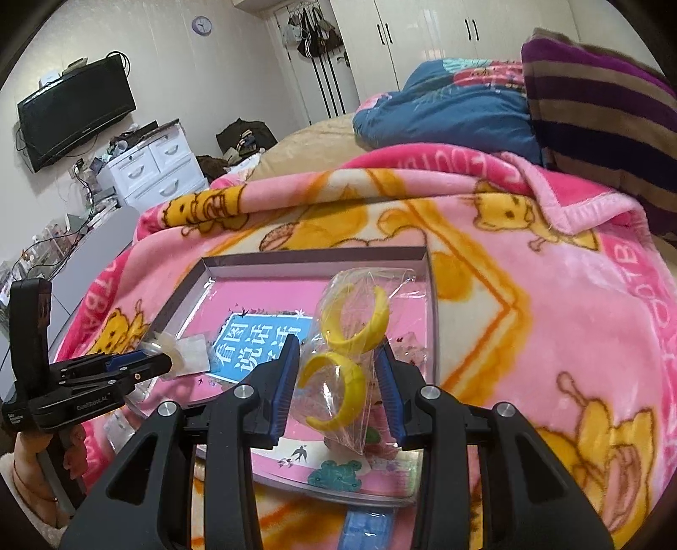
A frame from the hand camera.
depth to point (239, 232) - 0.44 m
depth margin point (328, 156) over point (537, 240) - 0.48 m
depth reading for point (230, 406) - 0.07 m
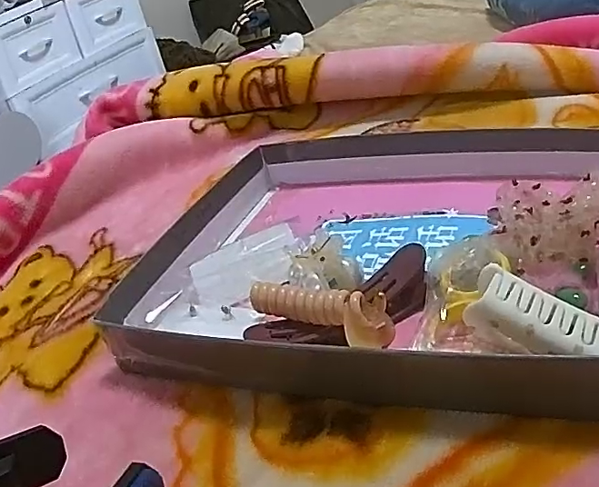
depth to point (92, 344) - 0.36 m
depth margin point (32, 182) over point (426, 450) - 0.32 m
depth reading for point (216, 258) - 0.36 m
